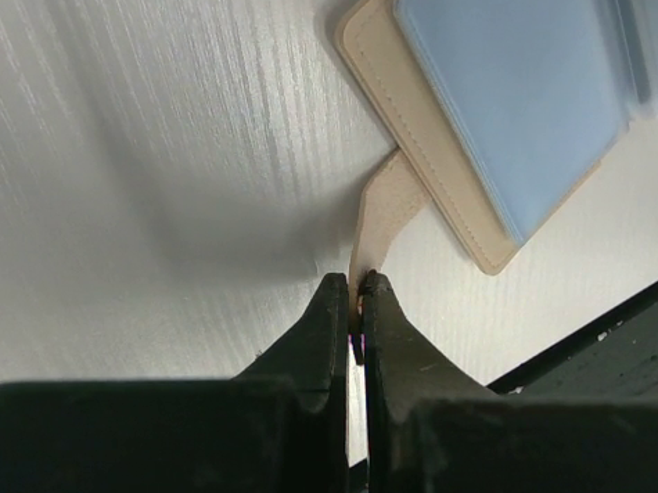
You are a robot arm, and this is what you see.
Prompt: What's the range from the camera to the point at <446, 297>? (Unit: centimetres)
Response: 18.5 centimetres

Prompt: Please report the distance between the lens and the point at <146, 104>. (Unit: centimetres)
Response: 11.2 centimetres

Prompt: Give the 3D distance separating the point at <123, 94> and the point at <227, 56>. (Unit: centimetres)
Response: 2.3 centimetres

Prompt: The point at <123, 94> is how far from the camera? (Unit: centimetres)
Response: 10.9 centimetres

